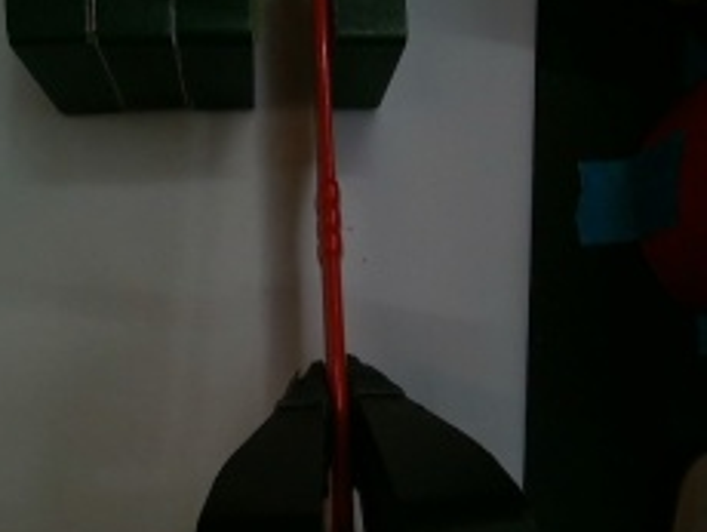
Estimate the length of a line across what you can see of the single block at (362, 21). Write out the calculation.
Actual size ≈ 2.1 cm
Opposite edges: (336, 21), (404, 21)
Size in the image = 404 − 336 = 68 px
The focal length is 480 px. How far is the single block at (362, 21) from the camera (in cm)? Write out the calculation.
Depth = focal length × actual size / size in the image = 480 × 2.1 / 68 = 14.8 cm
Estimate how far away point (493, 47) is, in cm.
19.5
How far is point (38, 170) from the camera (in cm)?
16.9
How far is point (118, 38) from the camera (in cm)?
13.4
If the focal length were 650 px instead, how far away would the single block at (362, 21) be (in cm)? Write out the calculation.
Depth = focal length × actual size / size in the image = 650 × 2.1 / 68 = 20.1 cm
